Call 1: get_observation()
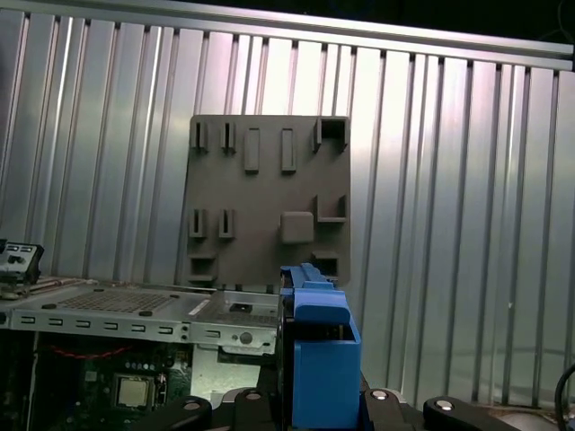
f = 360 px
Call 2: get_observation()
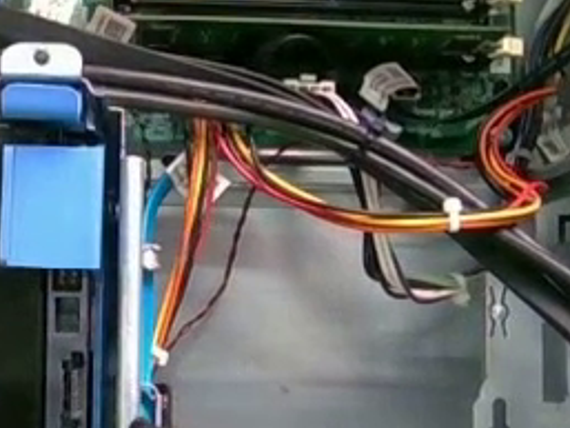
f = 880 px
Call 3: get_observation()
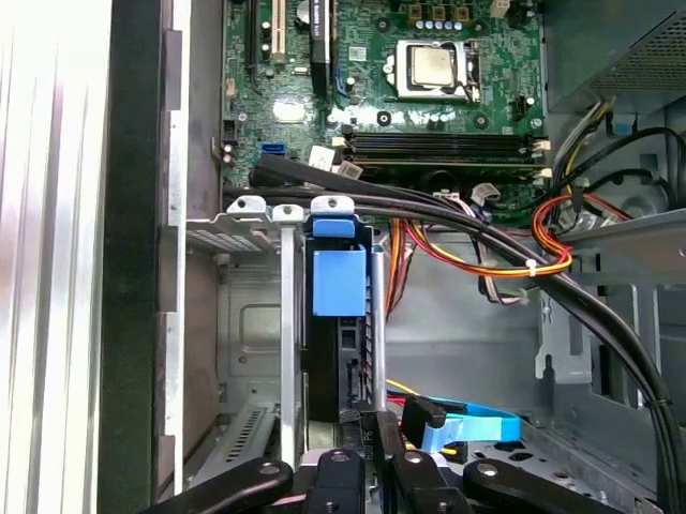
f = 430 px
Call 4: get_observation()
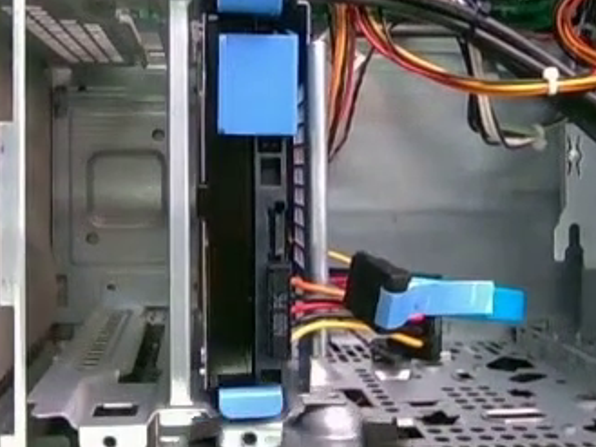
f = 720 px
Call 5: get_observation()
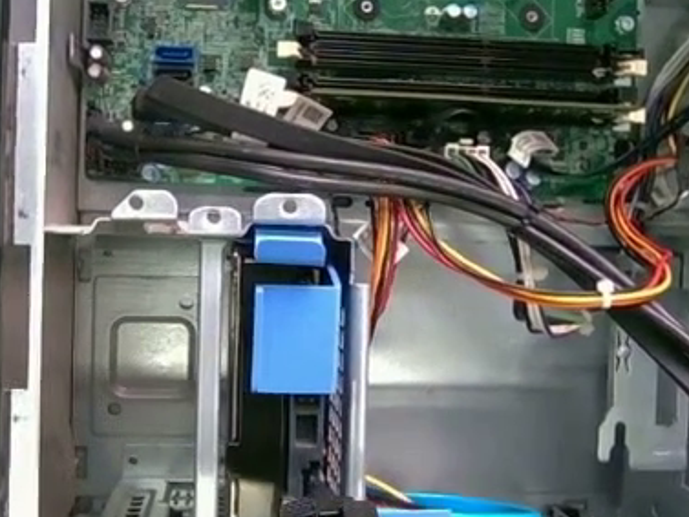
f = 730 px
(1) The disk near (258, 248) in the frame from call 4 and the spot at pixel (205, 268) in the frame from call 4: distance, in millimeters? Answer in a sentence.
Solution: The actual distance between the disk near (258, 248) in the frame from call 4 and the spot at pixel (205, 268) in the frame from call 4 is close to 15 mm.
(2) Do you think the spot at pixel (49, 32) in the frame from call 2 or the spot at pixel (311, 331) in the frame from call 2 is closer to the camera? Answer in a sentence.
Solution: For the spot at pixel (49, 32) in the frame from call 2 versus the spot at pixel (311, 331) in the frame from call 2, closer to the camera is the spot at pixel (49, 32) in the frame from call 2.
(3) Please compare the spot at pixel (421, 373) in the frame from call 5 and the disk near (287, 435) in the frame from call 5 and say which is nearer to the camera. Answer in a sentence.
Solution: Measured from the camera, the closer of the spot at pixel (421, 373) in the frame from call 5 and the disk near (287, 435) in the frame from call 5 is the disk near (287, 435) in the frame from call 5.
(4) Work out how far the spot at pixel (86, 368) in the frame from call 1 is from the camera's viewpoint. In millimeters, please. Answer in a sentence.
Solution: Measured from the camera, the spot at pixel (86, 368) in the frame from call 1 is 430 mm away.
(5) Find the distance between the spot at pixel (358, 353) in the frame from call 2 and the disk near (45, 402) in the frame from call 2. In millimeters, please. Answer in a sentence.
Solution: Measured in 3D, the distance from the spot at pixel (358, 353) in the frame from call 2 to the disk near (45, 402) in the frame from call 2 is 187 mm.
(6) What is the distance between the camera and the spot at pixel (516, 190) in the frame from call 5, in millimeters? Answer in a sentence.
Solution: The range from the camera to the spot at pixel (516, 190) in the frame from call 5 is 281 mm.
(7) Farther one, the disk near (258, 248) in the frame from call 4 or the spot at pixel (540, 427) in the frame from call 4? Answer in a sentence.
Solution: Depth comparison of the disk near (258, 248) in the frame from call 4 and the spot at pixel (540, 427) in the frame from call 4: the farther is the spot at pixel (540, 427) in the frame from call 4.
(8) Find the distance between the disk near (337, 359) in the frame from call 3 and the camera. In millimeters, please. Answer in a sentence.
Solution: The disk near (337, 359) in the frame from call 3 has a depth from the camera of 171 mm.
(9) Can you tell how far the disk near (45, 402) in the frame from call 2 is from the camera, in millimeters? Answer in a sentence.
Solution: The disk near (45, 402) in the frame from call 2 is at a depth of 179 mm.
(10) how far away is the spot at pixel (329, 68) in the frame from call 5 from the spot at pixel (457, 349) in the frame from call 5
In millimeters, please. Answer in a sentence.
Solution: From the spot at pixel (457, 349) in the frame from call 5 to the spot at pixel (329, 68) in the frame from call 5 it is 142 mm.
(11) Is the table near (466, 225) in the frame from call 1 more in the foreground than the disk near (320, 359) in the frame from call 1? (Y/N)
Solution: N
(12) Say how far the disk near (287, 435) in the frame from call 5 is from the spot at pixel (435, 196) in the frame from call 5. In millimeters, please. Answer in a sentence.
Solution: Going straight from the disk near (287, 435) in the frame from call 5 to the spot at pixel (435, 196) in the frame from call 5 covers 114 mm.
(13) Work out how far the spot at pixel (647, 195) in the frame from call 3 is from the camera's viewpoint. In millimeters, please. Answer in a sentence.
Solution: The camera sees the spot at pixel (647, 195) in the frame from call 3 at a depth of 335 mm.
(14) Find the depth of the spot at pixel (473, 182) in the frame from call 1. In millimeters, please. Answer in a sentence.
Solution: The depth of the spot at pixel (473, 182) in the frame from call 1 is 471 mm.
